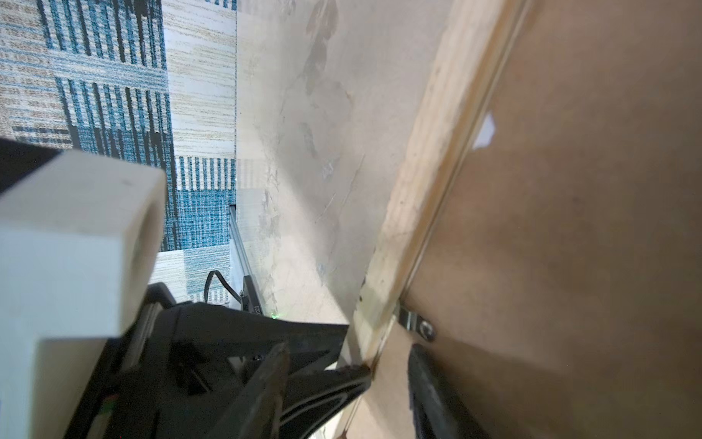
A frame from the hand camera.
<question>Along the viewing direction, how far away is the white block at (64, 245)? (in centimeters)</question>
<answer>4.5 cm</answer>
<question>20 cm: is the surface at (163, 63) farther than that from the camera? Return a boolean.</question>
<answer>true</answer>
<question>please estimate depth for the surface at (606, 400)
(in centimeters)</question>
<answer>5.2 cm</answer>
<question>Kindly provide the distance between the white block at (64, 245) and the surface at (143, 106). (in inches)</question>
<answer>21.6 in</answer>
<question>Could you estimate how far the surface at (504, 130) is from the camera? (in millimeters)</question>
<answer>64 mm</answer>
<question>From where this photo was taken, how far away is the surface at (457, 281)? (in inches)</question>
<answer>3.1 in</answer>
